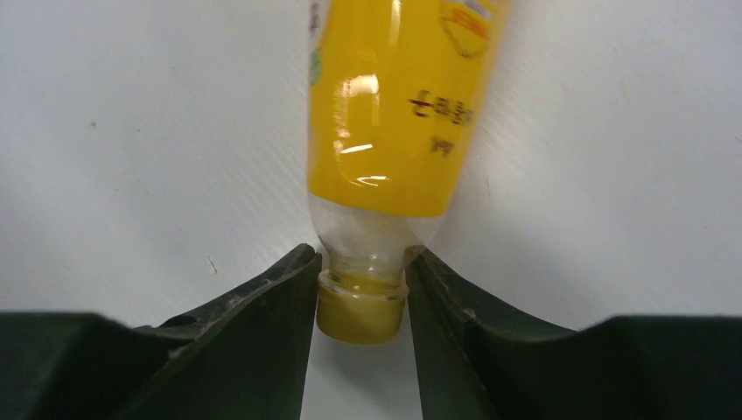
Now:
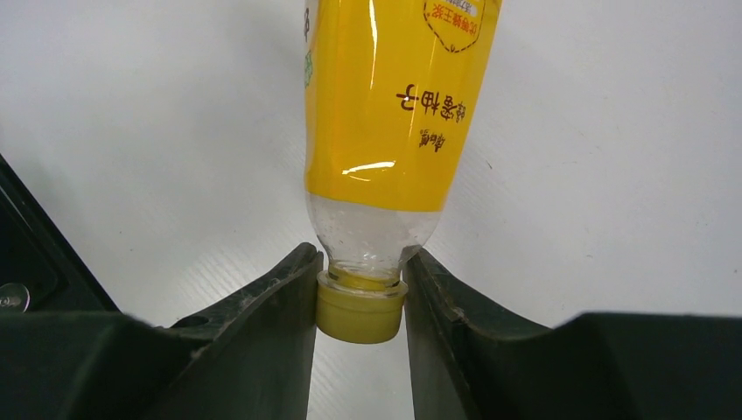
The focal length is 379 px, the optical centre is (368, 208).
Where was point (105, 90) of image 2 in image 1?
out of view
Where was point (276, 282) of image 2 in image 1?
on the gripper
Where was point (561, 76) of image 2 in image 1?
hidden
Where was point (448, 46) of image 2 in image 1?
moved
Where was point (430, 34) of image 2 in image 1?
moved
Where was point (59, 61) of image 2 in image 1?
out of view
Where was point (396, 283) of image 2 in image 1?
moved
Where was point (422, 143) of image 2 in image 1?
moved
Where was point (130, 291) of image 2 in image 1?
out of view
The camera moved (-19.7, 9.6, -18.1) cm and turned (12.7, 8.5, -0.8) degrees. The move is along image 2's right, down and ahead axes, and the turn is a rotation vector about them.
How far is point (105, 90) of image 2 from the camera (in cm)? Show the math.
Match in image 1: out of view, so can't triangulate
Depth ≈ 34.6 cm
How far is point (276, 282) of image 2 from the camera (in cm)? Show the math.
Match in image 1: it moves with the camera, so can't triangulate
Depth ≈ 10.2 cm
